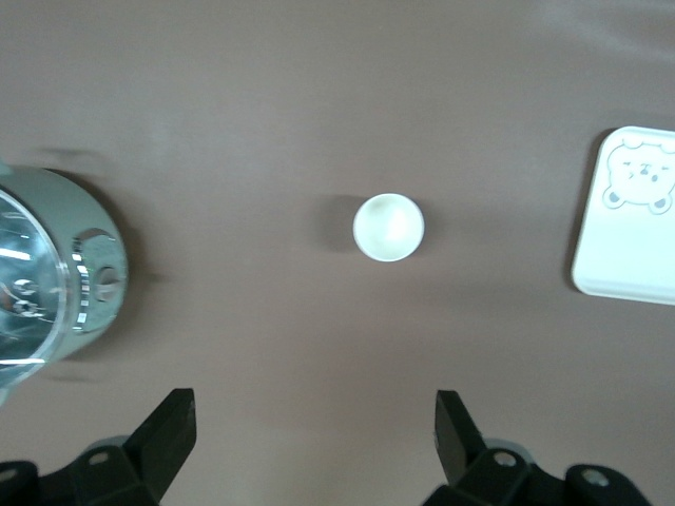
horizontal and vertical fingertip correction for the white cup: Right by 66mm, then up by 77mm
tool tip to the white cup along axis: 307mm
